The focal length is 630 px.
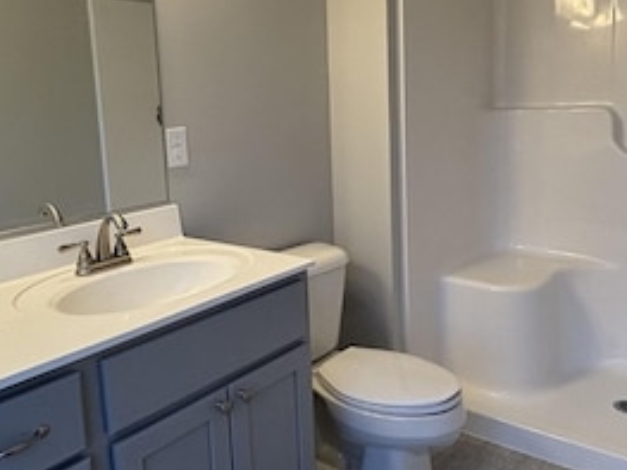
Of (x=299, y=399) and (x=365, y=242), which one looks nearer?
(x=299, y=399)

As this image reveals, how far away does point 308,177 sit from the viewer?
7.47 ft

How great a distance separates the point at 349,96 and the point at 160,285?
3.32 ft

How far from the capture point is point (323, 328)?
2129mm

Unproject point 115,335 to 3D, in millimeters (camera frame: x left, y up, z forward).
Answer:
(350, -172, 1171)

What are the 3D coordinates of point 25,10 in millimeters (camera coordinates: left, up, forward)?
(681, 538, 1492)

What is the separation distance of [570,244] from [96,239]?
1.96m

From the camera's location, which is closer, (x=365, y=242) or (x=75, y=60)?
(x=75, y=60)

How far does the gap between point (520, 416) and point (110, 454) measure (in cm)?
161

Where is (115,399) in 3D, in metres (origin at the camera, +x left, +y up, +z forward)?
(0.36, -0.29, 1.20)

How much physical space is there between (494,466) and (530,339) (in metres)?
0.49

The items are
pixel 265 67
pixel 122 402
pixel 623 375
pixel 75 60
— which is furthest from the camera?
pixel 623 375

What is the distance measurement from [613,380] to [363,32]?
170 cm

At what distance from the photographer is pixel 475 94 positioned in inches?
103

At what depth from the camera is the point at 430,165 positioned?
2.39 m

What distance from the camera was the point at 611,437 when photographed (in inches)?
85.6

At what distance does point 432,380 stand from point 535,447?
61 cm

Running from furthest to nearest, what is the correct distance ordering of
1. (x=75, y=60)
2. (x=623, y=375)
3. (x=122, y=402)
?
1. (x=623, y=375)
2. (x=75, y=60)
3. (x=122, y=402)

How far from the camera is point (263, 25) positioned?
2.02m

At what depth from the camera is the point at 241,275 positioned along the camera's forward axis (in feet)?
4.97

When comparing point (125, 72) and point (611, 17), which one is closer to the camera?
point (125, 72)

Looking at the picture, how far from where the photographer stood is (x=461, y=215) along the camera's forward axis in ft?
8.59

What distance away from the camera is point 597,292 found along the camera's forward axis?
2.65m
